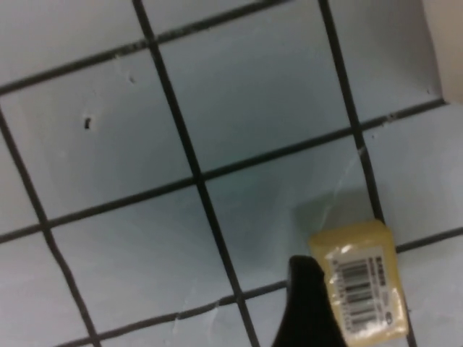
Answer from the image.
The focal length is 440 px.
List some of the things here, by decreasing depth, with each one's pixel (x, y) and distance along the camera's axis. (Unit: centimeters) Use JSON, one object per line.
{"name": "yellow soap bar", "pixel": [358, 262], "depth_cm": 13.5}
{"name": "beige object", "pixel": [444, 17], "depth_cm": 11.9}

